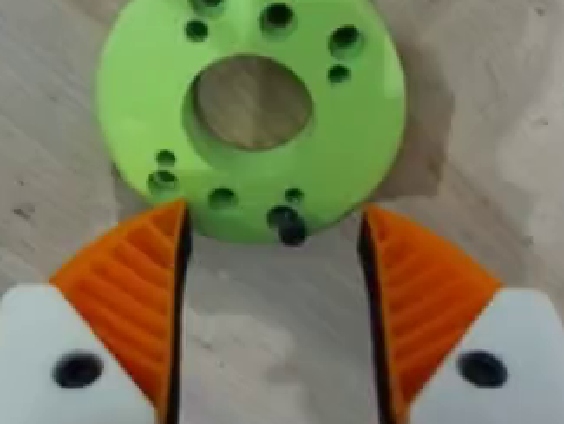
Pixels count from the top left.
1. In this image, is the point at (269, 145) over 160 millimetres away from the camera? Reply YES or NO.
YES
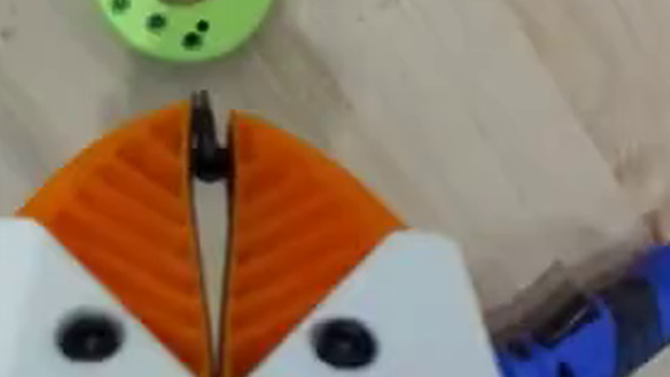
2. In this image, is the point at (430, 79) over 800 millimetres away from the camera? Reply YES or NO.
NO
